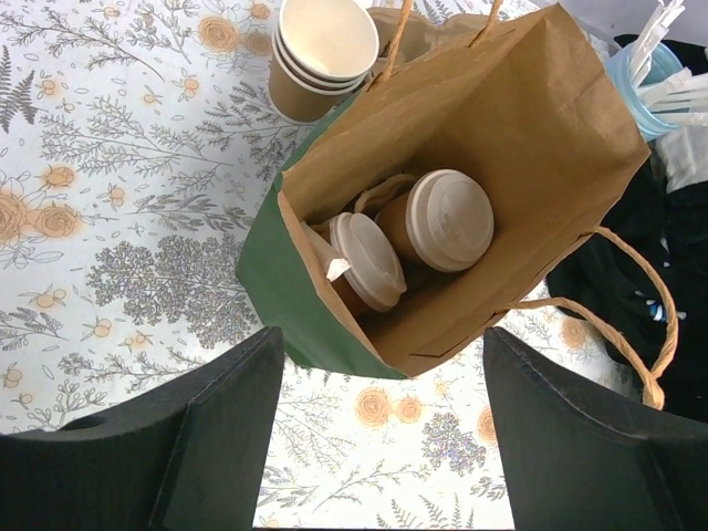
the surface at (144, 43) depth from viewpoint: 473 mm.
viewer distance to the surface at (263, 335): 137 mm.
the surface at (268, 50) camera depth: 516 mm.
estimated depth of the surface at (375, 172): 389 mm.
